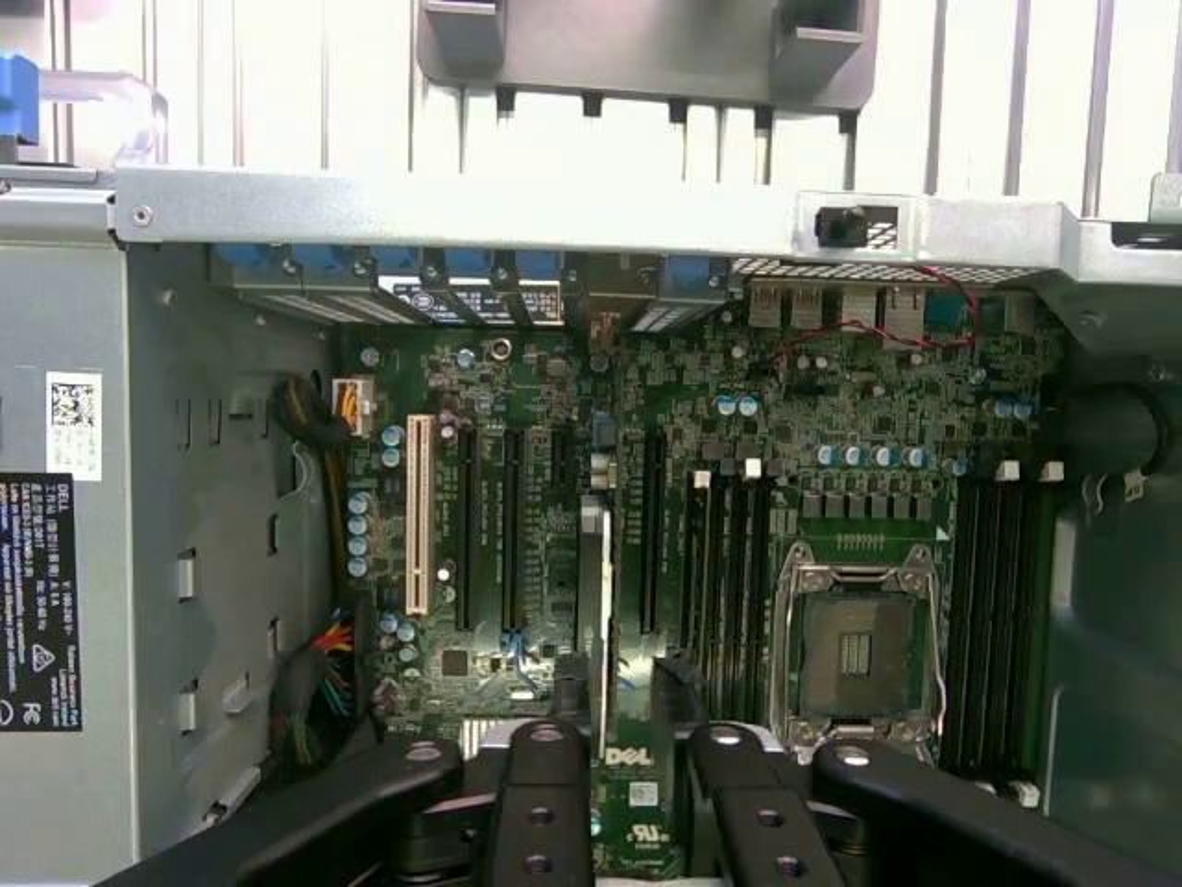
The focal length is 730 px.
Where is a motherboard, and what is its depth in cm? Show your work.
Pixel: (724, 490)
Endpoints: (378, 615), (979, 550)
Span in pixels = √((979 − 378)² + (615 − 550)²) = 605 px
True span ≈ 27.2 cm
Depth = focal length × true span ÷ span in pixels = 730 × 27.2 ÷ 605 = 32.8 cm
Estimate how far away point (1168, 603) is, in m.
0.271
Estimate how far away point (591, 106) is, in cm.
33.3
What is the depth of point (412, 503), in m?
0.310
